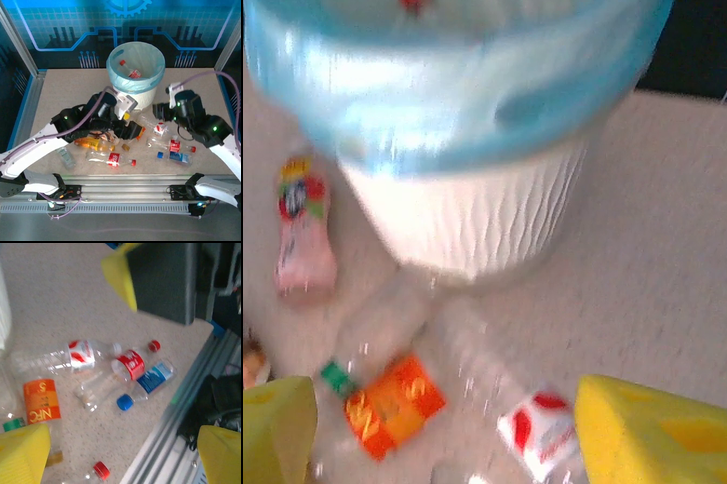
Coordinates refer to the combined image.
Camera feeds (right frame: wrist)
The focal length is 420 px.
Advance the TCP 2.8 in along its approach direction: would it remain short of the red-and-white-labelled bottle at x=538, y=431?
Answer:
Yes
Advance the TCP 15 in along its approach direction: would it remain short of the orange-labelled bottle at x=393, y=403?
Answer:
No
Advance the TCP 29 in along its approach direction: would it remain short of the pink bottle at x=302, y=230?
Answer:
No
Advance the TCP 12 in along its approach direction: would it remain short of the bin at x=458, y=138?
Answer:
No
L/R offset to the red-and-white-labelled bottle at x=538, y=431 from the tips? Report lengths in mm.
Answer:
right: 74
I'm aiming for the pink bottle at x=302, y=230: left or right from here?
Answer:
left
